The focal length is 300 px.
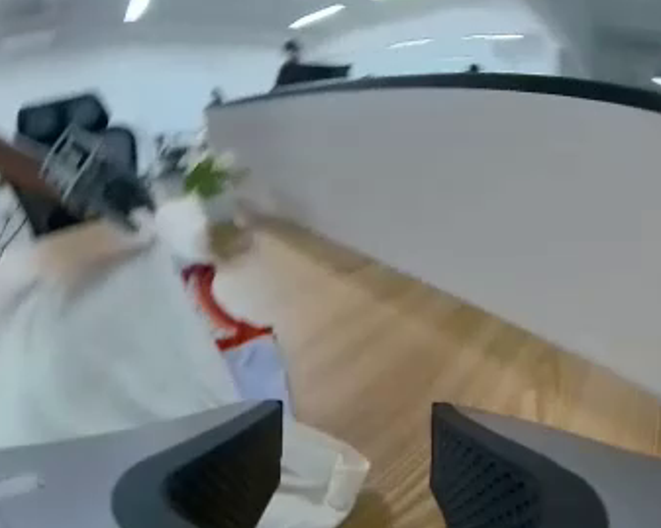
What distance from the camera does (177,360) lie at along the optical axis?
242 mm

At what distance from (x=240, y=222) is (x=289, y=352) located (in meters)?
0.38

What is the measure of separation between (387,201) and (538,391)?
27.2 cm

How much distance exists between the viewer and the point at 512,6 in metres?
2.94

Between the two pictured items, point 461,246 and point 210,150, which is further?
point 210,150

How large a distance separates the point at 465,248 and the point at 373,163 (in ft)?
0.52

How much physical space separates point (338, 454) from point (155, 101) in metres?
4.97

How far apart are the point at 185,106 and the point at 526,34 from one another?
4954 mm

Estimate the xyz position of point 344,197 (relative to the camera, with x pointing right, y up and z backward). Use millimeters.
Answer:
(20, 99, -431)

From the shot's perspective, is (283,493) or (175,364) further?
(175,364)

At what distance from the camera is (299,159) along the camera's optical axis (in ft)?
1.58

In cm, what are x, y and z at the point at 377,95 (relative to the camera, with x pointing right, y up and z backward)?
(5.3, 20.0, -31.9)

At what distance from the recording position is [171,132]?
3.87 meters

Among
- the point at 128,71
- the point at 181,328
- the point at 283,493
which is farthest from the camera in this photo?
the point at 128,71

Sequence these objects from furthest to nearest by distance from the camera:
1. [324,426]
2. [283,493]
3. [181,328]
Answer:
[181,328] > [324,426] > [283,493]

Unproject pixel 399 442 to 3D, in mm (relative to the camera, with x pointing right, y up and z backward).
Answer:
(46, -126, -186)

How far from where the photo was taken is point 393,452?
18.0 centimetres

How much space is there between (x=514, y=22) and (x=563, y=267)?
5.06m

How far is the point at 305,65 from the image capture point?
3.411 ft

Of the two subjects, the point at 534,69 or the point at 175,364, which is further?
the point at 534,69

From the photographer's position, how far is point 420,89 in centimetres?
27.6

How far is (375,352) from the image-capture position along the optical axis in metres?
0.27

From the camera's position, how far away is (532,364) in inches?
9.27
